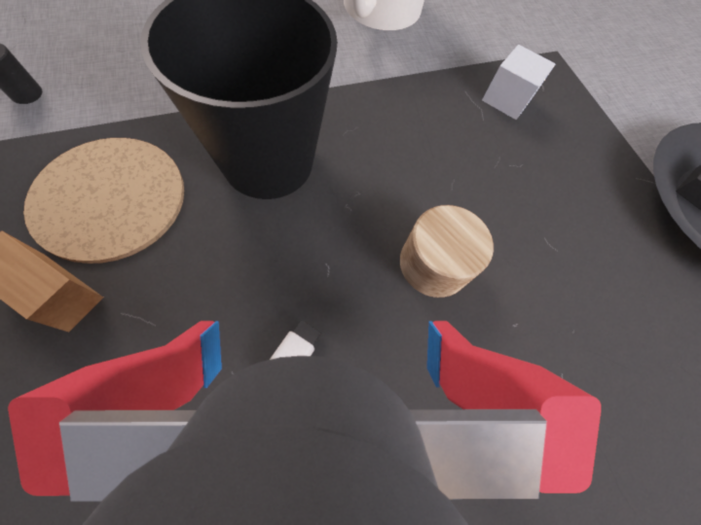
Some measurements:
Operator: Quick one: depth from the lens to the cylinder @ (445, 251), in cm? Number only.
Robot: 18.5
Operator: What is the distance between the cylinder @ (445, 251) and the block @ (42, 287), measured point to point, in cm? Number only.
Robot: 20.1
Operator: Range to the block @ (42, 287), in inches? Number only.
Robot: 6.5
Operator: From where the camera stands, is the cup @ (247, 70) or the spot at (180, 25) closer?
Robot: spot at (180, 25)
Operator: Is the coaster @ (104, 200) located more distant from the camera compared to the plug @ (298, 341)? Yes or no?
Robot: Yes.
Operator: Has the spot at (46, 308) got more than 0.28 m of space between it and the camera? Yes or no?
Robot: No.
